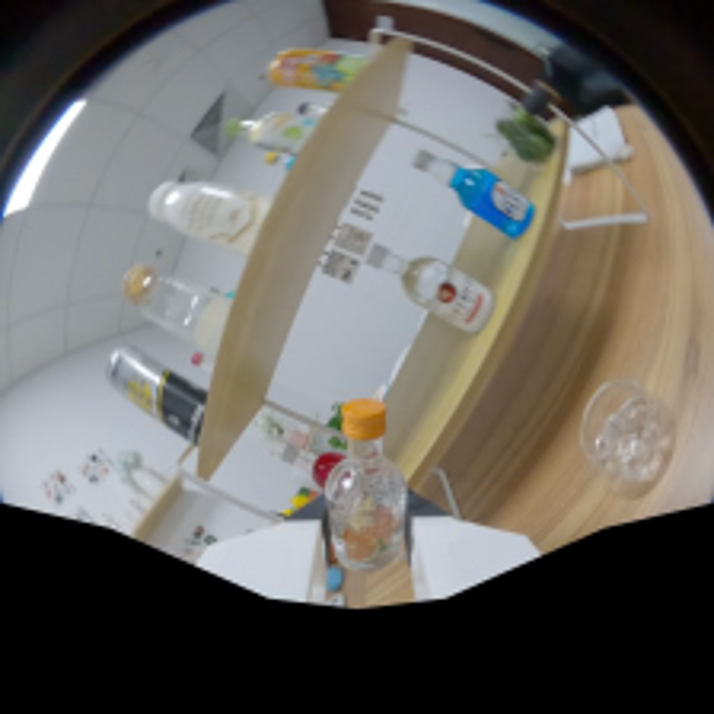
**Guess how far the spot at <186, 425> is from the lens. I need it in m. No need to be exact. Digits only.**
0.21

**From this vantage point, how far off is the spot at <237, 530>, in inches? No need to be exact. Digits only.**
34

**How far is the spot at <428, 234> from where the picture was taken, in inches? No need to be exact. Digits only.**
72

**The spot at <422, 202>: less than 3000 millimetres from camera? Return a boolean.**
True

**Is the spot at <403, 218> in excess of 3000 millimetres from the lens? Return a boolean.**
False

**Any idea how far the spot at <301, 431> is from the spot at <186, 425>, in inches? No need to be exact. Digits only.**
52

